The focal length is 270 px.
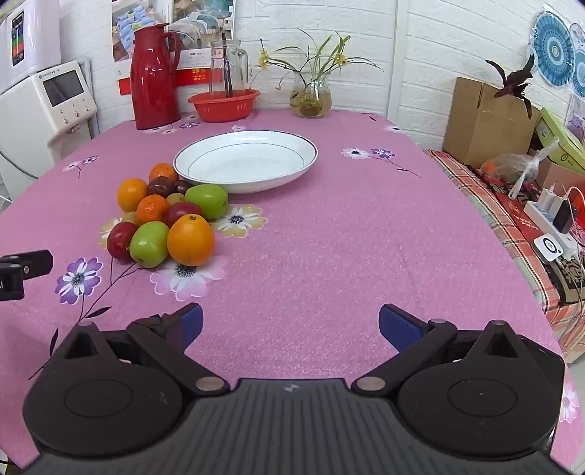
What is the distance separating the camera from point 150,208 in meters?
0.25

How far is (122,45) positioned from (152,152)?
0.48 m

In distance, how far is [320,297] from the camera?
0.699 feet

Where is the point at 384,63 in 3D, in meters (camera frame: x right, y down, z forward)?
(0.259, -0.488, 0.626)

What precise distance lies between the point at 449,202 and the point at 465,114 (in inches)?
19.44

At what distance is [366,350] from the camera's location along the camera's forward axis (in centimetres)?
17.5

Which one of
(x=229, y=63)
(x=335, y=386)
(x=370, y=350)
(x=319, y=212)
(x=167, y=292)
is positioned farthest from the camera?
(x=229, y=63)

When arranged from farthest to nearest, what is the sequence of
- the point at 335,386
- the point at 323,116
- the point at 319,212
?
the point at 323,116 → the point at 319,212 → the point at 335,386

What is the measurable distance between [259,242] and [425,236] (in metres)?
0.18

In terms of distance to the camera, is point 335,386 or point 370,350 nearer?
point 335,386

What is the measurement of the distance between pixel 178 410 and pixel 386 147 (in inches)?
20.81

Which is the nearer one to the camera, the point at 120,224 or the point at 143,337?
the point at 143,337

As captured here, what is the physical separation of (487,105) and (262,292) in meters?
0.74

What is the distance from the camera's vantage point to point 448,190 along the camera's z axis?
35.9cm

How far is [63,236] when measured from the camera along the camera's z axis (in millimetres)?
264

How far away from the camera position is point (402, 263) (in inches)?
9.51

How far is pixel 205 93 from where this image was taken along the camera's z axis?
655 mm

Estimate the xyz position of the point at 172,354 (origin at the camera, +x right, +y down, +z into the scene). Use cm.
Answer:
(-3.3, 3.2, 6.5)

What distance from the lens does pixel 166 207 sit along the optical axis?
25.7 cm

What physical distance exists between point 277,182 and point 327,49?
1.819ft

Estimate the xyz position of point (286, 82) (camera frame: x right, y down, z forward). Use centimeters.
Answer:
(-1.7, -43.0, 67.7)

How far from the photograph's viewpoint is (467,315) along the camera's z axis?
19.2 cm

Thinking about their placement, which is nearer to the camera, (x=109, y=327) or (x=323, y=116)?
(x=109, y=327)
